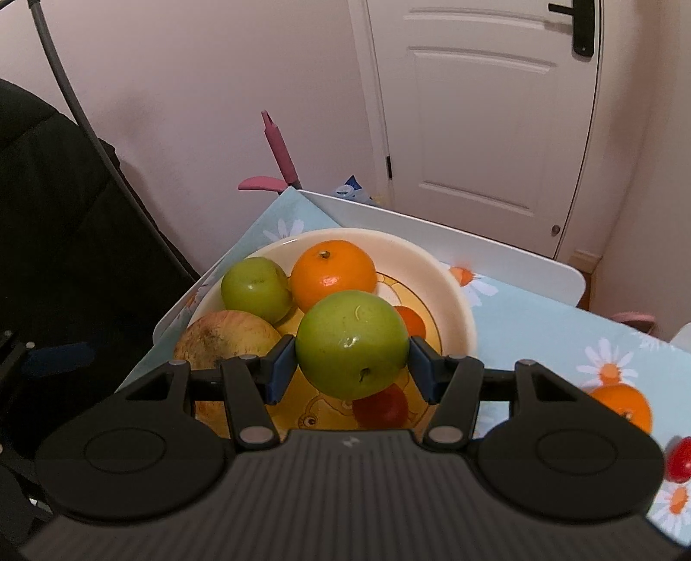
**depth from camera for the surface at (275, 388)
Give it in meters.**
0.101

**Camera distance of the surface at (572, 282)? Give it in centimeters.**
19.8

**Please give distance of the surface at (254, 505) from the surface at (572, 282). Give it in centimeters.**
24.3

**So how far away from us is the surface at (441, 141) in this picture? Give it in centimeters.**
111.0

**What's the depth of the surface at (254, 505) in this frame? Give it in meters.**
0.038

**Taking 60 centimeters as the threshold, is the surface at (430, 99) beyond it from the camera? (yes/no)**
Yes.

